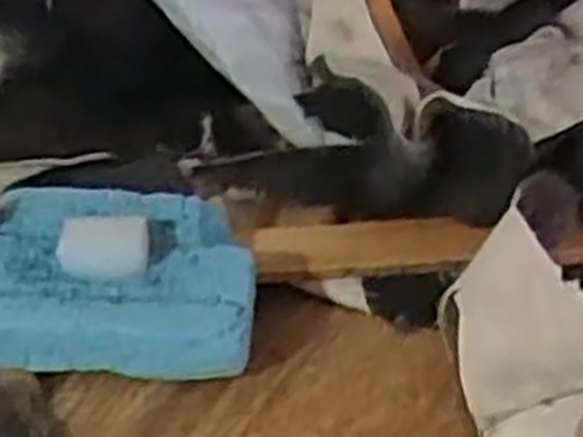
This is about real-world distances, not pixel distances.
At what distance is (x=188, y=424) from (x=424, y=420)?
0.13 m

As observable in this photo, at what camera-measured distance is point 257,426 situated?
0.61m

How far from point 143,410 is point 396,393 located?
0.15 metres

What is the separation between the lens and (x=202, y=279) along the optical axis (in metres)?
0.64

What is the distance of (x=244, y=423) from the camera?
2.012 ft

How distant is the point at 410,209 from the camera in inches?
29.22

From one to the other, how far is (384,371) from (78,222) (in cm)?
20.2

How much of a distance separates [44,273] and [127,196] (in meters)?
0.08

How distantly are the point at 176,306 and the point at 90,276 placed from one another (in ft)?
0.19

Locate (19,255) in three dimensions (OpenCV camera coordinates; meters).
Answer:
(-0.163, 0.023, 0.654)

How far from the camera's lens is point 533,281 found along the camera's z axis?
65.5cm

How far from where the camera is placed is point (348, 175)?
0.76m

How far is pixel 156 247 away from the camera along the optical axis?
67.0 centimetres

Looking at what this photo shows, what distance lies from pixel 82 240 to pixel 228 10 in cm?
26.8

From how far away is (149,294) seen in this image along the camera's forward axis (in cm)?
63.2

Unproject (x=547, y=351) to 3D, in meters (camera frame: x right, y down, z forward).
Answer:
(0.146, 0.076, 0.625)

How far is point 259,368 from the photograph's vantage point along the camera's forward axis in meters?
0.66

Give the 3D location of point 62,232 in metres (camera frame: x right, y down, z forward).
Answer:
(-0.135, 0.009, 0.642)
